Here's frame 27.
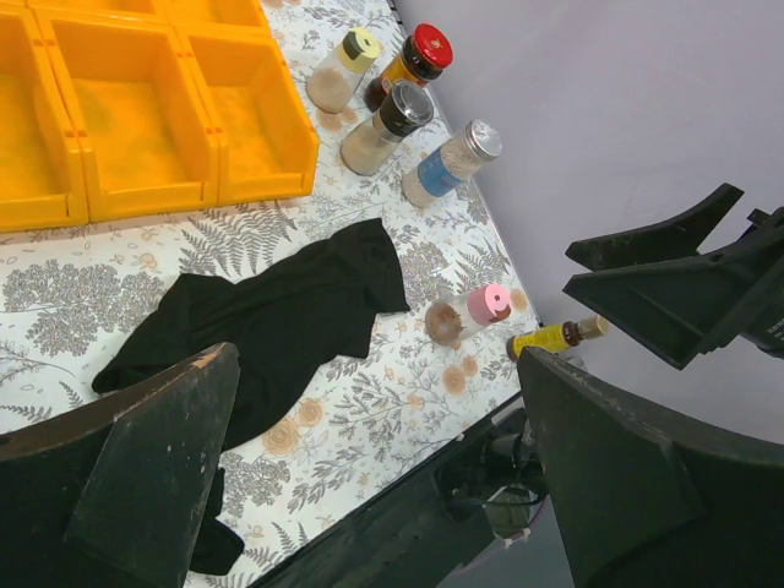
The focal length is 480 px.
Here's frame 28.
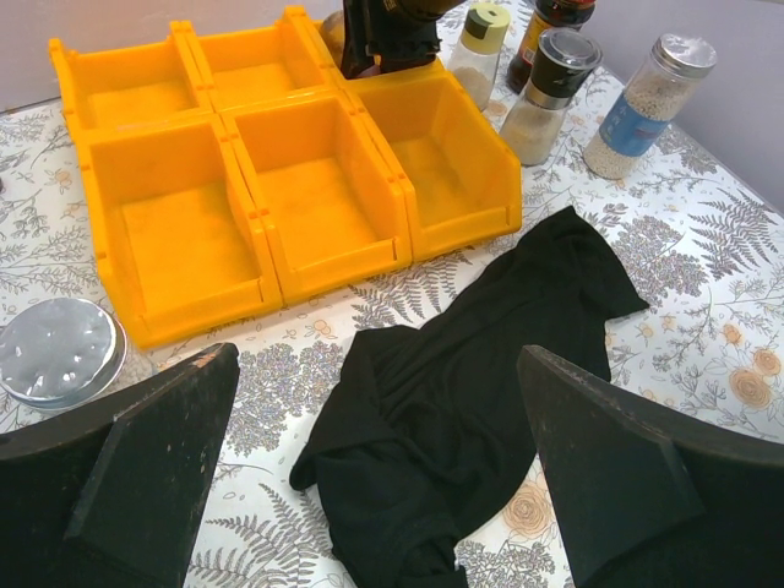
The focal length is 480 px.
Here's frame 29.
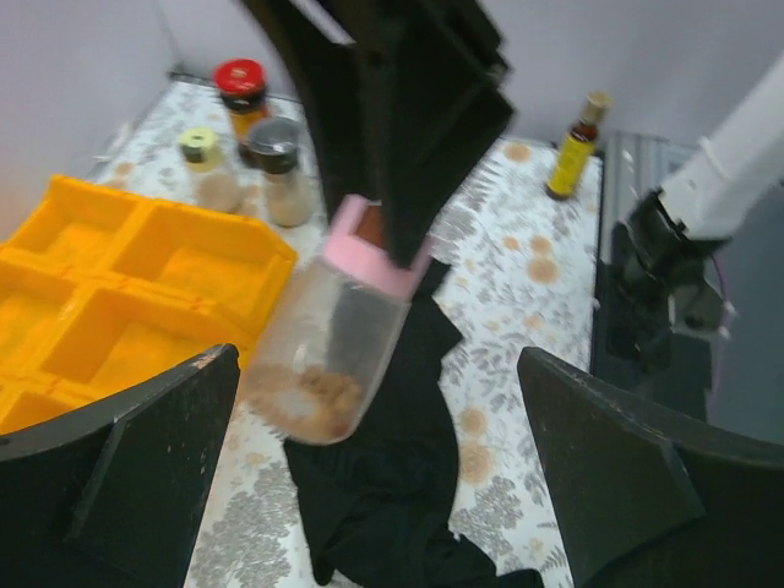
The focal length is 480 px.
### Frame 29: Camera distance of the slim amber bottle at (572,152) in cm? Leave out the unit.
60.5

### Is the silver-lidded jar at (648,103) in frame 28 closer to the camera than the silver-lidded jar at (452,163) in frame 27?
Yes

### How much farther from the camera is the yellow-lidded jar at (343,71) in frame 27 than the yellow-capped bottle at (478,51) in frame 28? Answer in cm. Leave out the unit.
10.0

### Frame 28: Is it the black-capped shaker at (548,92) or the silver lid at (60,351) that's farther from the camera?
black-capped shaker

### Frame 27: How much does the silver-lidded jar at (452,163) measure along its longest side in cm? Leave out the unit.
15.7

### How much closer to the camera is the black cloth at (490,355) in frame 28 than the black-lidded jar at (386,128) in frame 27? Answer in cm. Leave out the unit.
19.1

